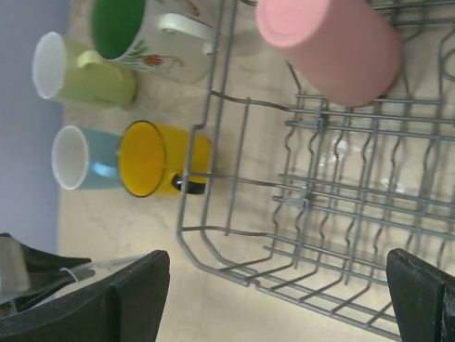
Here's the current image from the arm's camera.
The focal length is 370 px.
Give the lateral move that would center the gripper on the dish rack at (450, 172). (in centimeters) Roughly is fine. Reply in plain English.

About 15 cm right.

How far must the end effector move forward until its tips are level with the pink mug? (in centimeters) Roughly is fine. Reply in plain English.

About 17 cm.

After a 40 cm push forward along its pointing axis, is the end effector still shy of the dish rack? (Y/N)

N

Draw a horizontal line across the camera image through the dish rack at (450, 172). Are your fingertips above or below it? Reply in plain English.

In the camera image, the fingertips are below the dish rack at (450, 172).

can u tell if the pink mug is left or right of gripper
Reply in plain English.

I'm going with right.

